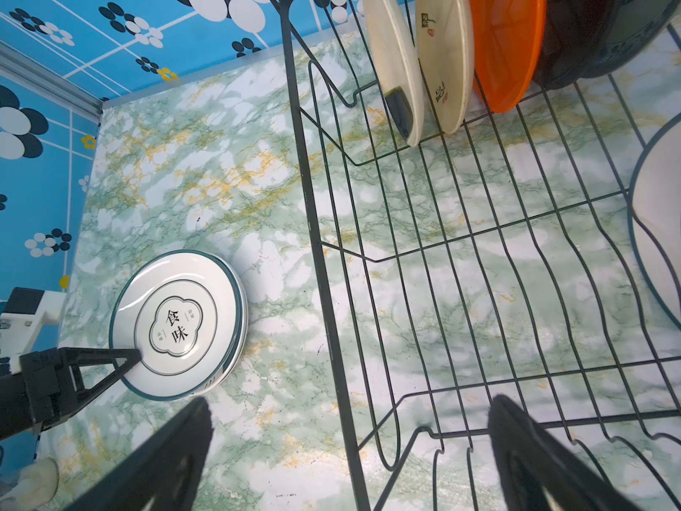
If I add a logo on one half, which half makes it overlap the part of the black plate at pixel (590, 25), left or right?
right
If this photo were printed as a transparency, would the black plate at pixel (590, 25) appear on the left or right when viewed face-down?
left
